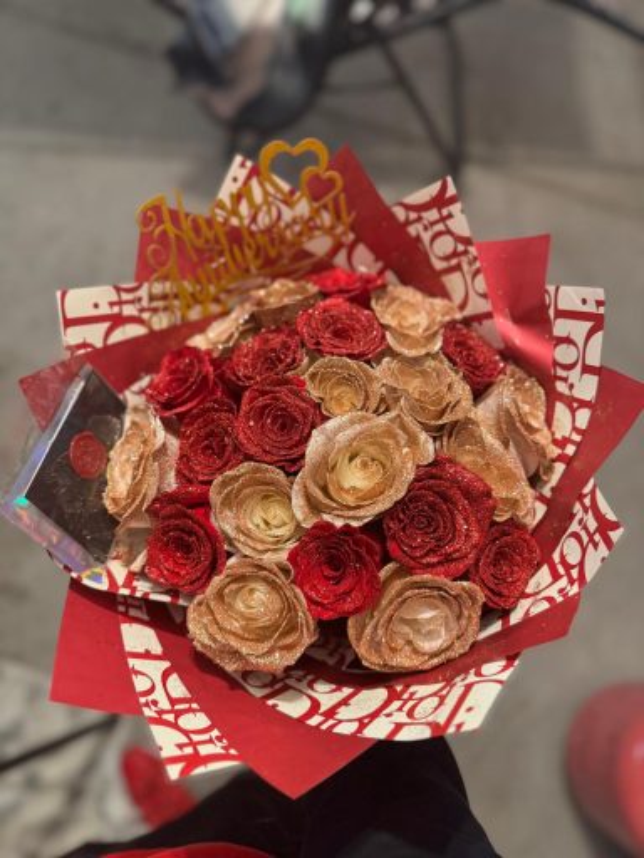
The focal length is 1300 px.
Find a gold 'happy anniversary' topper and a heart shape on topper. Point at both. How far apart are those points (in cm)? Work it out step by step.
Gold 'happy anniversary' topper: pixel (242, 235), depth: about 82.2 cm
Heart shape on topper: pixel (292, 153), depth: about 80.6 cm
Gap across the image: about 5.8 cm
Depth gap = 82.2 - 80.6 = 1.6 cm
Straight-line distance = sqrt(gap across the image^2 + depth gap^2) = sqrt(5.8^2 + 1.6^2) = 6.0 cm
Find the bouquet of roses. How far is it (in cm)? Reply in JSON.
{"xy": [332, 476], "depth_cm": 71.2}
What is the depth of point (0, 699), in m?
1.204
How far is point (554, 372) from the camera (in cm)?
78.8
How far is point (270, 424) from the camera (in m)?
0.737
